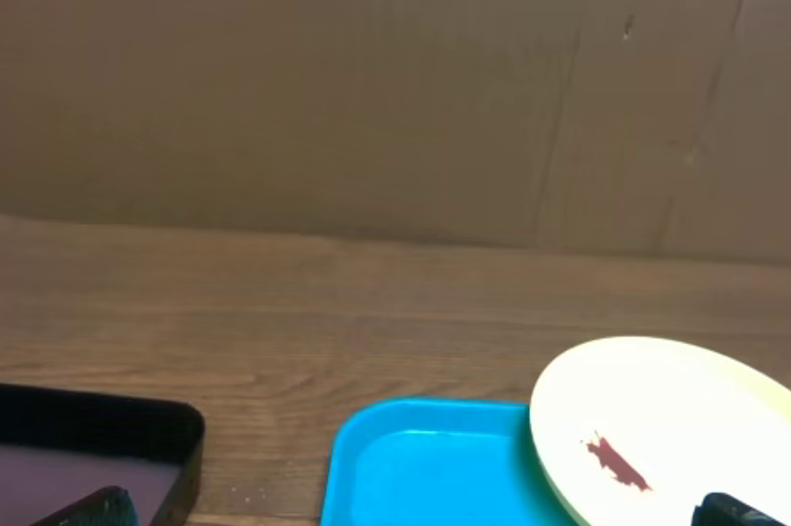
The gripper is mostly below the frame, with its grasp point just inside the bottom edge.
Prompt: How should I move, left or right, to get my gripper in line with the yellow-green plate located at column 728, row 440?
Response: Right.

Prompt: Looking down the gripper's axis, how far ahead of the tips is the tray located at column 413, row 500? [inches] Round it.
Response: Approx. 6 inches.

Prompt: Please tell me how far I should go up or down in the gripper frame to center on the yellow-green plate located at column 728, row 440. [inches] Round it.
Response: 6 inches down.

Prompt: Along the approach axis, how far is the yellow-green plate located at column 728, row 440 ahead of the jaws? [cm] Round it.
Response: Approx. 21 centimetres.

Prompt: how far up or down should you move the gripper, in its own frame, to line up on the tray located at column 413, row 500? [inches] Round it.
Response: 6 inches down.

